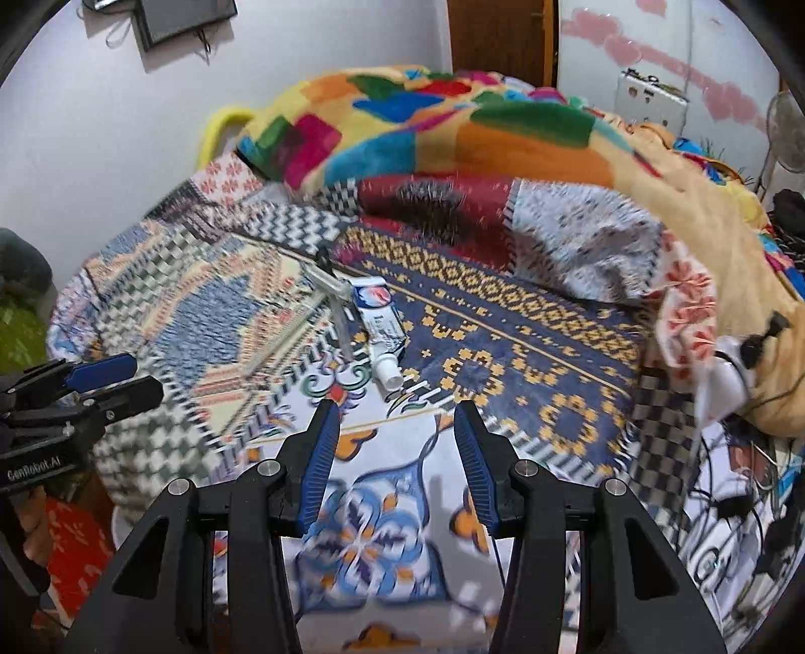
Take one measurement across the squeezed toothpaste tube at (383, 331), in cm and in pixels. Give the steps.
True span ≈ 2.4 cm
Edges: (368, 336), (402, 327)
Span in the image = √((402 − 368)² + (336 − 327)²) = 35 px
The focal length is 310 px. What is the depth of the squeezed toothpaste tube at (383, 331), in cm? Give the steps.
Depth = focal length × true span / span in the image = 310 × 2.4 / 35 = 21.3 cm
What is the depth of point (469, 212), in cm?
29.8
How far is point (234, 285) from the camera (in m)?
0.283
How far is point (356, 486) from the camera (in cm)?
16.5
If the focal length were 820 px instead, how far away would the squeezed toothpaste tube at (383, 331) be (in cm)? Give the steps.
Depth = focal length × true span / span in the image = 820 × 2.4 / 35 = 56.2 cm
